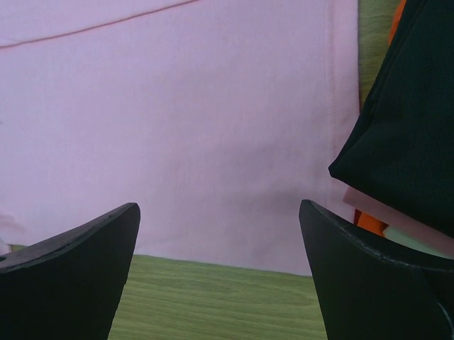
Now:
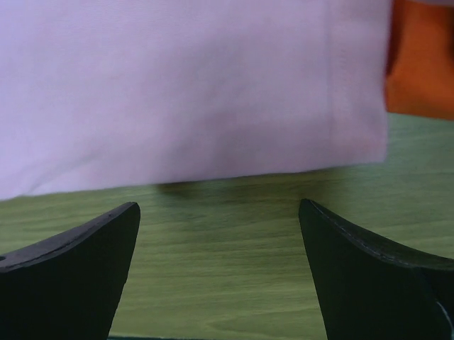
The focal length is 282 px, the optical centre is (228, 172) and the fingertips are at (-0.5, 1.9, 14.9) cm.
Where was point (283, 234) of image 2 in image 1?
[288, 316]
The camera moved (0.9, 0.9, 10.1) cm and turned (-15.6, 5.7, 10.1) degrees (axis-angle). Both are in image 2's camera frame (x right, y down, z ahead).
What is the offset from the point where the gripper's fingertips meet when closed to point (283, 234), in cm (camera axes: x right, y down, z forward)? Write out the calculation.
In image 1: (288, 316)
Lens distortion: small, but there's too little parallax to triangulate reliably
Depth by eye ≈ 16.2 cm
Right of the camera = (x - centre x) * depth / focal length = (283 - 228) * 16.2 / 282 = 3.2 cm
Down from the camera = (y - centre y) * depth / focal length = (234 - 172) * 16.2 / 282 = 3.6 cm
Offset = (right, down, depth) - fingertips = (3.2, 3.6, 16.2) - (-0.5, 1.9, 14.9) = (3.7, 1.7, 1.3) cm
Is that point where the fingertips would close? no
